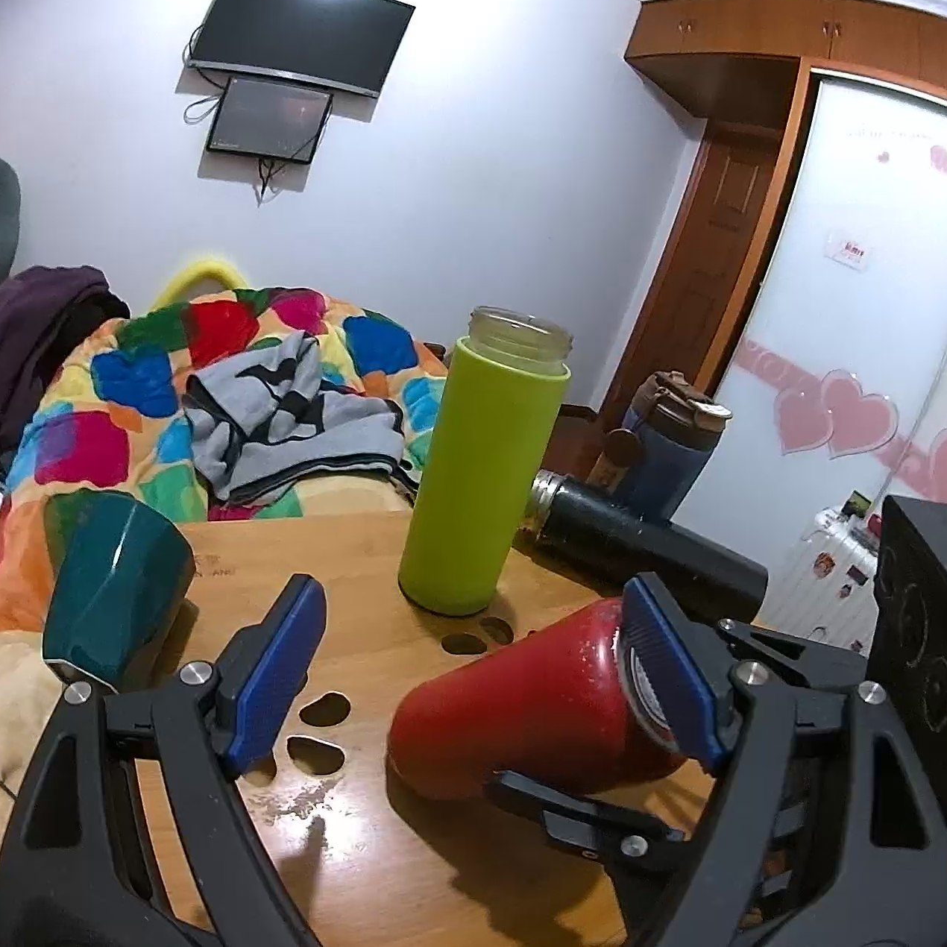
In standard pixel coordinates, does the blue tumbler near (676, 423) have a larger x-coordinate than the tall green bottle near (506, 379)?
Yes
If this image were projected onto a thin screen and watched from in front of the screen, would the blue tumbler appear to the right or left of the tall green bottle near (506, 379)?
Right
